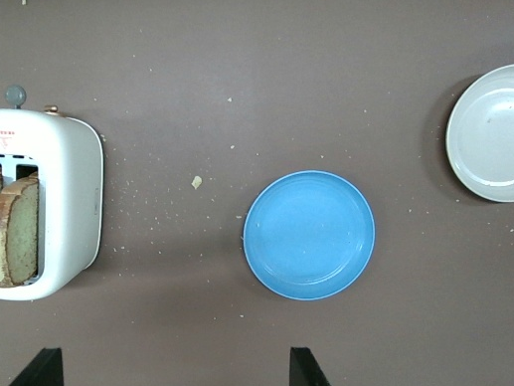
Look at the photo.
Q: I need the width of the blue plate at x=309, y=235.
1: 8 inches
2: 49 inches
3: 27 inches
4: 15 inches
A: 1
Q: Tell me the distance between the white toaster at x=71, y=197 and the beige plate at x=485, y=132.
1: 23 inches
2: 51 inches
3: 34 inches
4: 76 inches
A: 1
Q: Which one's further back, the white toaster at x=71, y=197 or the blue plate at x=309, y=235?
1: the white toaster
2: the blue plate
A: 2
